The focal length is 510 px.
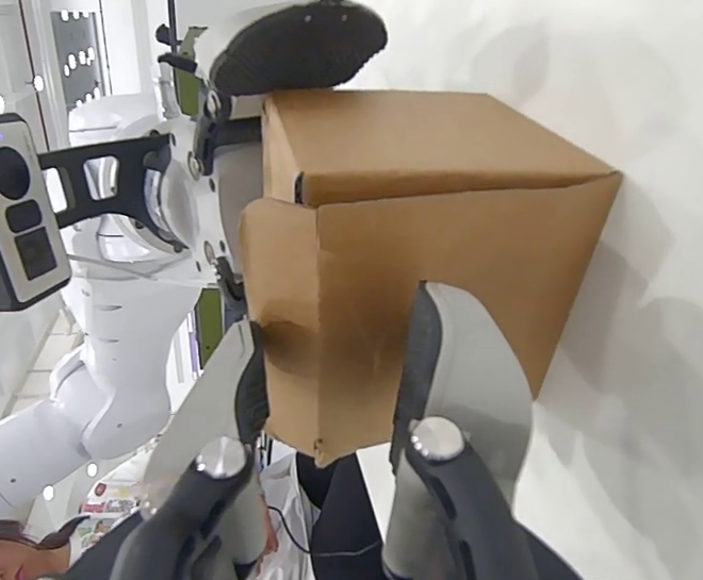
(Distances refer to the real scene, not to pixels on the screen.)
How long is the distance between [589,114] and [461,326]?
78 mm

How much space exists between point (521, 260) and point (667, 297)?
35 mm

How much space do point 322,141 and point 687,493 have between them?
0.387 feet

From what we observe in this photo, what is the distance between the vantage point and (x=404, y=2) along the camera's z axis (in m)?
0.27

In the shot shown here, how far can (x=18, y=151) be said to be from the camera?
18.8 centimetres

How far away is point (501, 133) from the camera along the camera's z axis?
0.14m

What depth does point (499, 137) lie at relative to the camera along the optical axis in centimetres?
14.1

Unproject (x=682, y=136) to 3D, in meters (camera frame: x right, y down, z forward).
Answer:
(0.070, -0.033, 0.108)

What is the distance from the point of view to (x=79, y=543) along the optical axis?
858 mm

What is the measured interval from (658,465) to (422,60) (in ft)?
0.68

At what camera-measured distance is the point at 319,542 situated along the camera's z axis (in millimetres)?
796

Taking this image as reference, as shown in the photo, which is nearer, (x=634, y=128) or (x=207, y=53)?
(x=634, y=128)

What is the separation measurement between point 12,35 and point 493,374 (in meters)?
7.92

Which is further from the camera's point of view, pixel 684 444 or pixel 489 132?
pixel 489 132

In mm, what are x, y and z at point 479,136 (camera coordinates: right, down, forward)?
(34, -42, 141)

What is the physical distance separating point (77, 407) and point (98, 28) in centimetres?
710.9

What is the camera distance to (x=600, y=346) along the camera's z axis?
13.7cm

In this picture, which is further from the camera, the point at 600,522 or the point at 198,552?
the point at 600,522

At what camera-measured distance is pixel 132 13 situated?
5869 mm

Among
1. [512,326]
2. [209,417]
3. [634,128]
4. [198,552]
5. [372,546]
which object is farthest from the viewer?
[372,546]

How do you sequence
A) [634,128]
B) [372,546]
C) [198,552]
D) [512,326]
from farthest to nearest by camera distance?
[372,546] → [512,326] → [634,128] → [198,552]

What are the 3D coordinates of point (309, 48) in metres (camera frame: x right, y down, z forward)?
(-0.013, -0.071, 0.152)

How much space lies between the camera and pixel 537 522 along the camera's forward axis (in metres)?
0.17
